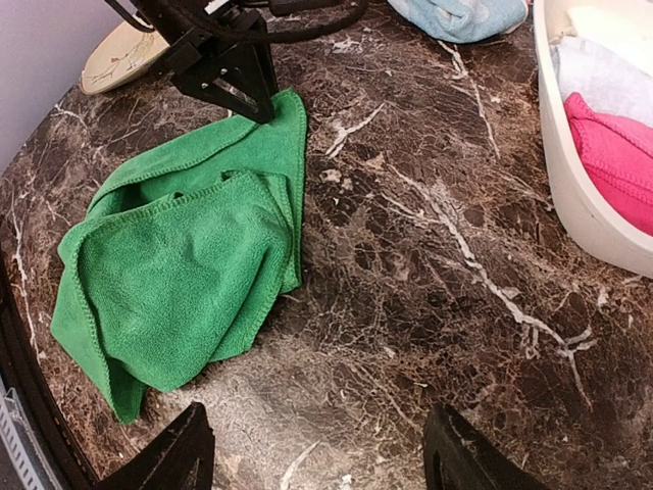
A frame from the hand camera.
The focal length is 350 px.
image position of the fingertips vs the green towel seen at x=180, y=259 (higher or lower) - Lower.
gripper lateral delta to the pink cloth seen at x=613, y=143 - 7.2 inches to the right.
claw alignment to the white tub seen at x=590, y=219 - 6.0 inches to the right; 1.3 inches up.
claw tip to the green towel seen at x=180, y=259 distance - 6.4 inches.
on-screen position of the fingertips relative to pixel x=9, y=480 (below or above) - Above.
